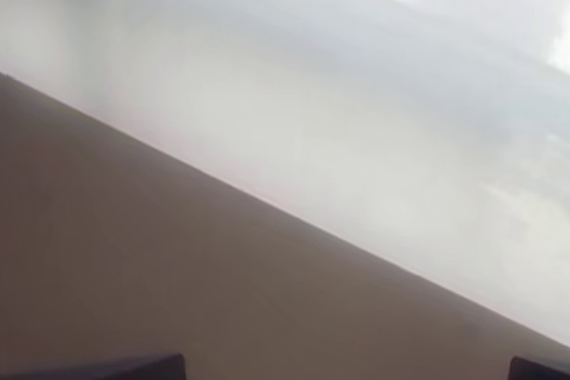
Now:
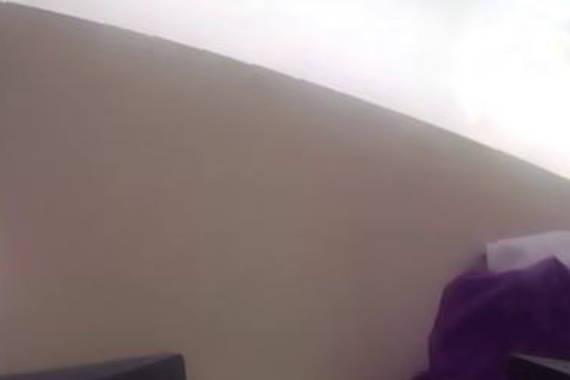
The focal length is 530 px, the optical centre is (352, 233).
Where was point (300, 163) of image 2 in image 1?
[356, 343]
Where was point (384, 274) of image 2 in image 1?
out of view
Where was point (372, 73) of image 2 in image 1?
[425, 237]
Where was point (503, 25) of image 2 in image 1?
[556, 209]
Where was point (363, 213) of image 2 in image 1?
out of view
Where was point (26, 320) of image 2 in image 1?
out of view
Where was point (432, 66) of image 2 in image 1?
[484, 239]
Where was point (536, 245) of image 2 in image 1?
out of view
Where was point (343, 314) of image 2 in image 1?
out of view
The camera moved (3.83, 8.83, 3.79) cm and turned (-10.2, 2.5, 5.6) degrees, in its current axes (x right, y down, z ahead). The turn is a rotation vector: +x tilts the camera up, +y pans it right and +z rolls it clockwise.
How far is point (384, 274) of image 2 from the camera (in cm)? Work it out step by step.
In image 1: out of view, so can't triangulate
Estimated depth ≈ 48.4 cm
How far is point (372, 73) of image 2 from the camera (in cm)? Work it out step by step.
In image 1: (425, 237)
Lens distortion: too large to triangulate
Estimated depth ≈ 72.7 cm
